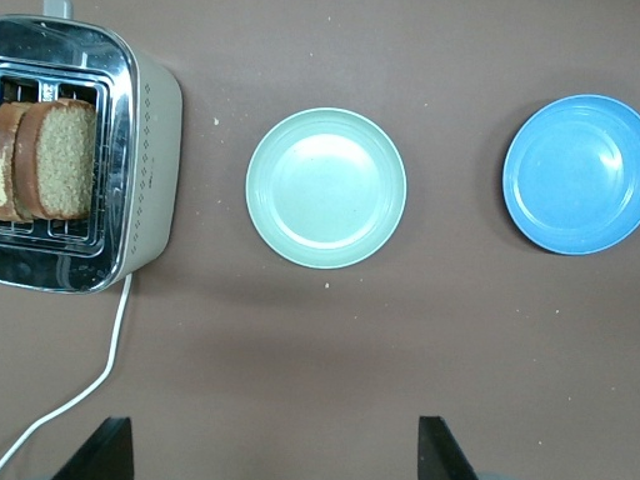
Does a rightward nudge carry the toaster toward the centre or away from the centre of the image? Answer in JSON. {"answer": "toward the centre"}
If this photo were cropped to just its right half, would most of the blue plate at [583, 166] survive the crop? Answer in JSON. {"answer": "yes"}
